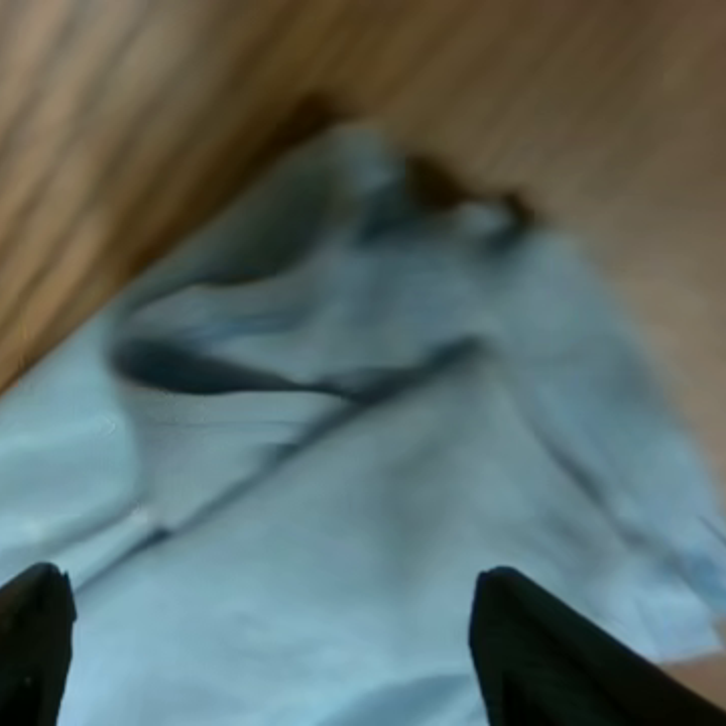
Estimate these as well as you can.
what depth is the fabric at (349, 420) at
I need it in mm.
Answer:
153 millimeters
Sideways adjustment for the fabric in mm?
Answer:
right: 18 millimeters
